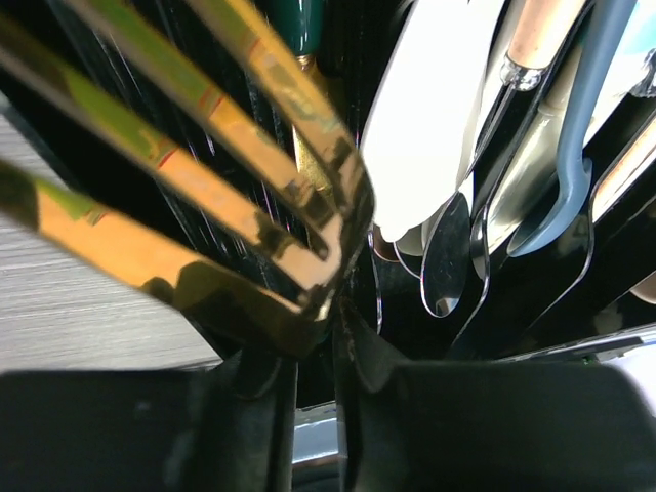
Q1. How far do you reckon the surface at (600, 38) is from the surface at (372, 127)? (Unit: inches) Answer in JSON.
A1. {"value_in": 1.8}

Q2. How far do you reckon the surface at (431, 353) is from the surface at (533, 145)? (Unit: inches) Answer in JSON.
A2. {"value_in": 4.7}

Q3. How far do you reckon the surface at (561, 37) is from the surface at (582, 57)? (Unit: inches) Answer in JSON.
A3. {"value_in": 0.3}

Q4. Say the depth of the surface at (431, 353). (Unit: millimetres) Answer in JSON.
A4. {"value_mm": 205}

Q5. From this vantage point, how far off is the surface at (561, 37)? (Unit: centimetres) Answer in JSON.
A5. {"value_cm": 7.9}

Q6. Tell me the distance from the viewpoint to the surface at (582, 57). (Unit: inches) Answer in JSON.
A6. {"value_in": 3.2}

